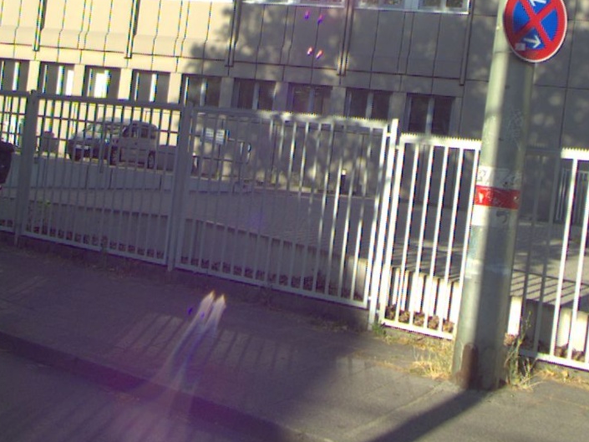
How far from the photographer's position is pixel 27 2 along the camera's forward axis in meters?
36.2

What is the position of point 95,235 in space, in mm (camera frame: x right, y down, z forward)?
(-2569, 170, 10493)

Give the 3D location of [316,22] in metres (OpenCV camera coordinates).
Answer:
(0.85, -7.51, 32.22)

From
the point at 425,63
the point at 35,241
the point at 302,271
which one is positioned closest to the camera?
the point at 302,271

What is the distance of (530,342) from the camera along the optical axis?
784 cm

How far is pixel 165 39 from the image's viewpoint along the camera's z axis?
34.1 metres

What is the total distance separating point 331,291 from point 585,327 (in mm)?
2467

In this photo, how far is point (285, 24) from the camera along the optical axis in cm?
3262

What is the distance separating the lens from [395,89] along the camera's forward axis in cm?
3124

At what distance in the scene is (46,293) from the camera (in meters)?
8.20

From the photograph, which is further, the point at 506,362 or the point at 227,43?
the point at 227,43

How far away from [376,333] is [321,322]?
21.6 inches

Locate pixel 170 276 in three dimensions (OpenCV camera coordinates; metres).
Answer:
(-1.42, 0.59, 9.32)

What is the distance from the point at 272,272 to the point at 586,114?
22972 mm

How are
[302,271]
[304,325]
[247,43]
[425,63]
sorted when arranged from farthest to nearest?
1. [247,43]
2. [425,63]
3. [302,271]
4. [304,325]

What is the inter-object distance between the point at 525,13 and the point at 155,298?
4.54 m

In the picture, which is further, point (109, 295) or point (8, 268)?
point (8, 268)

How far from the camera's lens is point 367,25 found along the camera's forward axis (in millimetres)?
31625

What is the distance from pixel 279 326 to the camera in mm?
7987

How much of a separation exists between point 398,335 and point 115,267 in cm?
356

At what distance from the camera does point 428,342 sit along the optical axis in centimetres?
783

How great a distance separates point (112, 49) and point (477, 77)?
15258 millimetres

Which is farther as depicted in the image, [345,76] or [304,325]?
[345,76]
